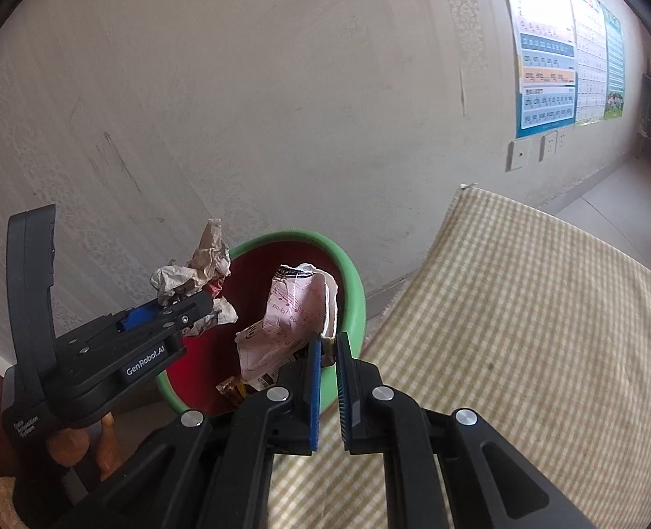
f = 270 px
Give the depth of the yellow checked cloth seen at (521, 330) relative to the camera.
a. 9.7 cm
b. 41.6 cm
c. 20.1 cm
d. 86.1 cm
c. 20.1 cm
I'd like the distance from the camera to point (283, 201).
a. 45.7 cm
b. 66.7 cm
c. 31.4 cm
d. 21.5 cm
a. 45.7 cm
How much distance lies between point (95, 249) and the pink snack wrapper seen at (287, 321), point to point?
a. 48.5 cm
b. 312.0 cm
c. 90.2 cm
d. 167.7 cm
a. 48.5 cm
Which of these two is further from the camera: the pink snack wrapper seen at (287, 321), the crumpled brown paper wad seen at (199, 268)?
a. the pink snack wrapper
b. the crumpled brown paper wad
b. the crumpled brown paper wad
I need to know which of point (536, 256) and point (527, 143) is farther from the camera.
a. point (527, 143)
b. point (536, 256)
a. point (527, 143)
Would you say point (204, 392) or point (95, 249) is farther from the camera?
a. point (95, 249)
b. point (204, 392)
a. point (95, 249)
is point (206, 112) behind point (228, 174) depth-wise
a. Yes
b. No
b. No
